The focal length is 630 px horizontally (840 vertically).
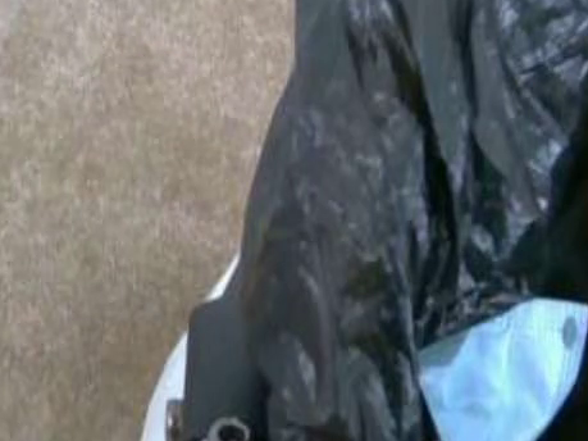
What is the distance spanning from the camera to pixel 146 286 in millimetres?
414

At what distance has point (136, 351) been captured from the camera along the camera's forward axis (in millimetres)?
391

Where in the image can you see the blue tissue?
(501, 382)

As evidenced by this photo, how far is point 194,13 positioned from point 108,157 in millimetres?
141

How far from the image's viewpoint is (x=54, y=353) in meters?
0.37

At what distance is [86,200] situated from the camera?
1.409 feet

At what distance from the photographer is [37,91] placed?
458mm

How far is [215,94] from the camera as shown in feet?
1.67

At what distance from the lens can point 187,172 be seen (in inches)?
18.32

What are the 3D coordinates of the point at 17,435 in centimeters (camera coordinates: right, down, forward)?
(-16.3, 9.4, 34.5)

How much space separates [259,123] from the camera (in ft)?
1.67

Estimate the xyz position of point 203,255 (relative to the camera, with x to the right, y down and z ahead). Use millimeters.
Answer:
(-65, 19, 438)
